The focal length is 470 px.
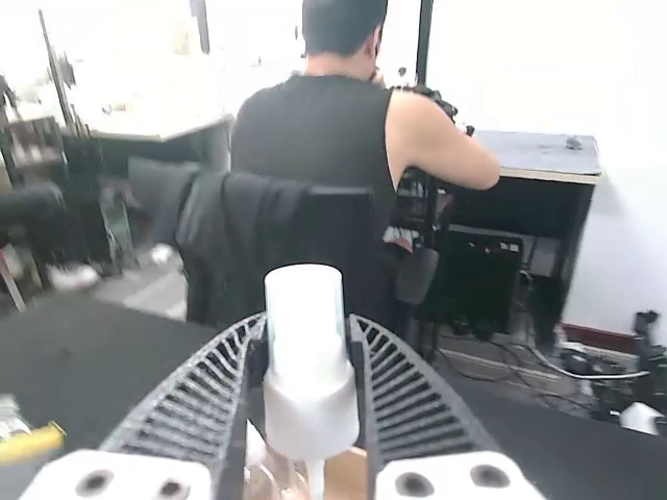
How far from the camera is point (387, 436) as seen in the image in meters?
0.089

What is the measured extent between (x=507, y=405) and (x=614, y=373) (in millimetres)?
1117

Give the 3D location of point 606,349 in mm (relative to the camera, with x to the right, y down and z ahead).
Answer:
(911, 339, 1550)

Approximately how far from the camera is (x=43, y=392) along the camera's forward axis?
0.579 meters

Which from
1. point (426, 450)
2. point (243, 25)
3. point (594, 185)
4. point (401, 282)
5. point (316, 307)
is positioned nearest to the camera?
point (426, 450)

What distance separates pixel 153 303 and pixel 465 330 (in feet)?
4.051

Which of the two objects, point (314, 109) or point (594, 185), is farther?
point (594, 185)

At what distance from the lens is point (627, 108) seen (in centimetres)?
131.1

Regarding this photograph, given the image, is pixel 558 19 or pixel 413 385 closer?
pixel 413 385

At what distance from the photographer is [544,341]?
1611 millimetres

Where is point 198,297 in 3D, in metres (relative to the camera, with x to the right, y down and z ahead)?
(-0.229, 0.093, 0.844)

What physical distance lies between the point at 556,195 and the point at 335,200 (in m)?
1.051

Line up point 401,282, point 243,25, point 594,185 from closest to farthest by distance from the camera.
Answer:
point 401,282 < point 594,185 < point 243,25

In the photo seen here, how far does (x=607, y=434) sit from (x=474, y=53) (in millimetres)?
1358

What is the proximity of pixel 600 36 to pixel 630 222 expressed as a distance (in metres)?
0.529

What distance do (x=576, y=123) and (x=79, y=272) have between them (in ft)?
6.565

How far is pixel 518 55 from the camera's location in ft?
4.819

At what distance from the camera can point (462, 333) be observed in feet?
5.494

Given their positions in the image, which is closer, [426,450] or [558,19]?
[426,450]

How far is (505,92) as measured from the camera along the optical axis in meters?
1.529

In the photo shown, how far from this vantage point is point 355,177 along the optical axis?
79.6 centimetres

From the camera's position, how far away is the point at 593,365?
145.5 cm

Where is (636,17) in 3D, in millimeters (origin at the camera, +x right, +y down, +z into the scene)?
(816, -602, 1241)
